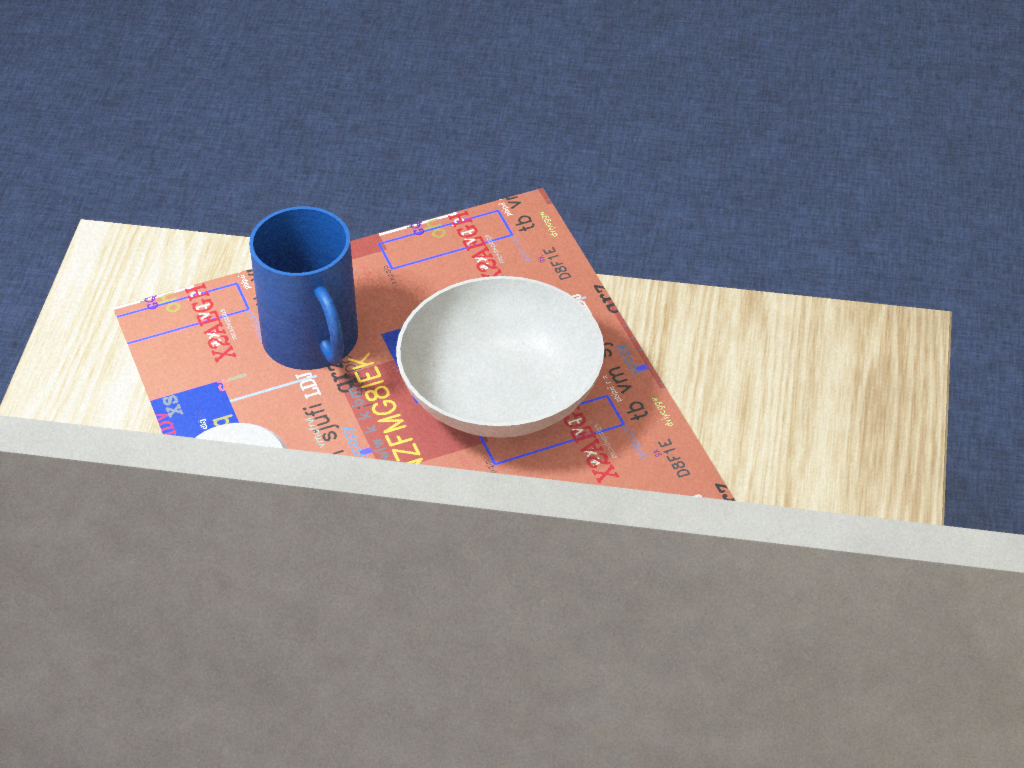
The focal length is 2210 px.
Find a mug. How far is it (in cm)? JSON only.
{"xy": [305, 302], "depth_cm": 173.6}
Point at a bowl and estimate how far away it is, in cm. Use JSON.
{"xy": [500, 355], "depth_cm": 179.4}
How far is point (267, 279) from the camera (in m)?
1.728
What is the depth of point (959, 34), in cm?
312.5
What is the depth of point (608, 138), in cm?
297.9
